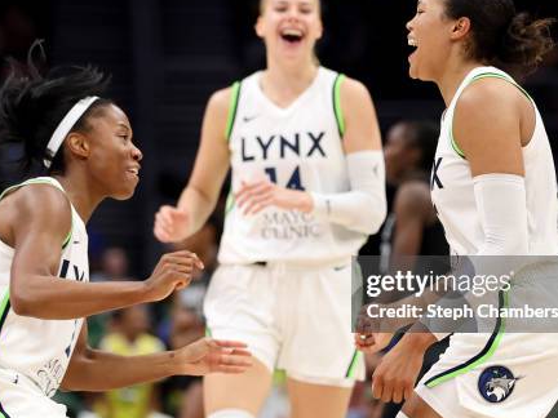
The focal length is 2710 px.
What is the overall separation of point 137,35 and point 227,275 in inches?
701

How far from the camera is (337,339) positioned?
11.1 meters

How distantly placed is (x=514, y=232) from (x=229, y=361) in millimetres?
1525

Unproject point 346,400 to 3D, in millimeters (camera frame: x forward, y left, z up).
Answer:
(11143, -278, -788)

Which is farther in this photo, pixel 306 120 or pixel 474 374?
pixel 306 120

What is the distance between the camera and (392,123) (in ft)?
81.0

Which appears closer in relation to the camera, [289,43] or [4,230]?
[4,230]

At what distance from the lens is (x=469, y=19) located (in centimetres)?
849

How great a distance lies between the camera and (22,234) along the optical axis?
26.8ft

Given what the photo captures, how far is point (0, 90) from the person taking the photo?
939 cm

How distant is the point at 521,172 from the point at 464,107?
0.84ft

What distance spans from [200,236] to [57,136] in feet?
28.2

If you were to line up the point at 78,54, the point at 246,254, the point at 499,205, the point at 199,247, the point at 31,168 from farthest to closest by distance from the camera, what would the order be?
the point at 78,54 → the point at 199,247 → the point at 246,254 → the point at 31,168 → the point at 499,205

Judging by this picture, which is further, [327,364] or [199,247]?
[199,247]

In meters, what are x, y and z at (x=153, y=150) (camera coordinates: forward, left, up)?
(26.79, 1.24, 0.58)

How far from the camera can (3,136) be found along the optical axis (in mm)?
9347

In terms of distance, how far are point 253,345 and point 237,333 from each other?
0.31 ft

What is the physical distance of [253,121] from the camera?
11416 millimetres

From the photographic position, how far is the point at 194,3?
30853 millimetres

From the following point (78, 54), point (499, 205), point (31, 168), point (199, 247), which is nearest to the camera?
point (499, 205)

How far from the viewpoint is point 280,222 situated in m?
11.2

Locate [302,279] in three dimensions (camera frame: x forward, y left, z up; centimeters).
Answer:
(1114, -10, -29)

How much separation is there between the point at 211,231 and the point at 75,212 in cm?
966
